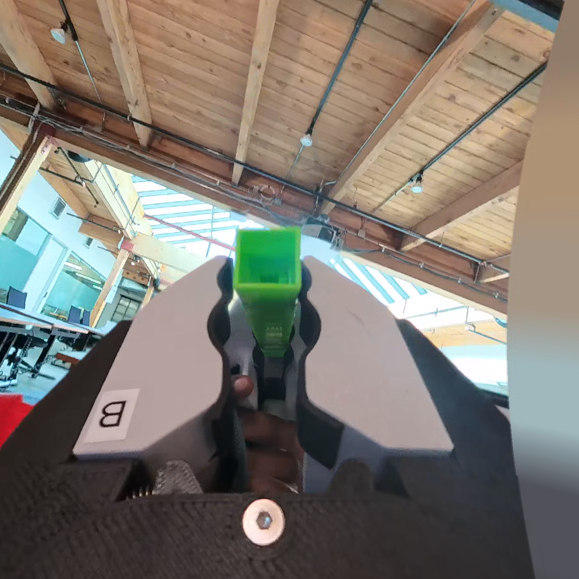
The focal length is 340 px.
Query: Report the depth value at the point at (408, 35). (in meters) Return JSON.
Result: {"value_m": 2.45}
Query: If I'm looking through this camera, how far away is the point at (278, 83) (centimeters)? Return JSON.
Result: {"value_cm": 313}
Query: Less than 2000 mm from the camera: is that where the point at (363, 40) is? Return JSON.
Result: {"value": false}
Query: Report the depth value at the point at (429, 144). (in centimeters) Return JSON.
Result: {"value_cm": 334}
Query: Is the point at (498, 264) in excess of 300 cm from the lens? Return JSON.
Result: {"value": true}
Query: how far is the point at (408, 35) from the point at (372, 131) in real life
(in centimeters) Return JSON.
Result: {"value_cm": 95}
